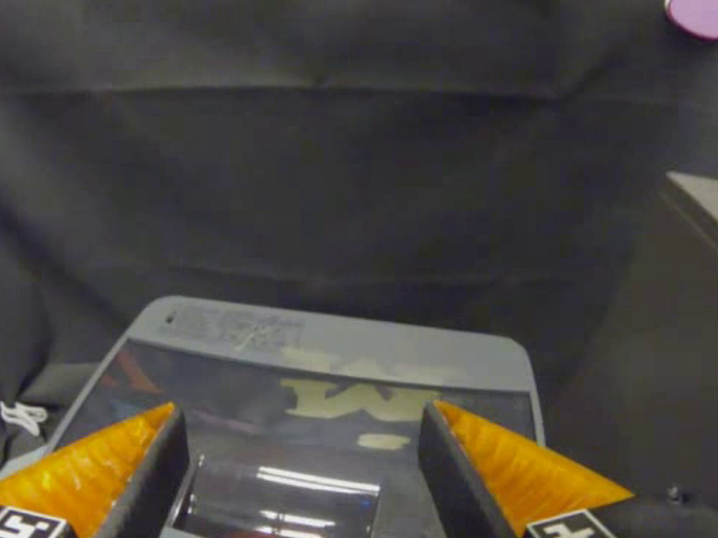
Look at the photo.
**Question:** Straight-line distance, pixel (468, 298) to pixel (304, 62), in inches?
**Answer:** 19.6 inches

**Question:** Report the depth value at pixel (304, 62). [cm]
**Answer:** 51.3 centimeters

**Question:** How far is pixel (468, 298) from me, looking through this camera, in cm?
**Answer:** 78.4 centimeters

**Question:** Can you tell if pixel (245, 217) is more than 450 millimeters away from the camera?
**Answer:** Yes

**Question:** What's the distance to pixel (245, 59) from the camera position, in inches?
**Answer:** 20.0 inches

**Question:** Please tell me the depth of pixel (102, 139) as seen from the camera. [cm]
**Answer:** 58.6 centimeters

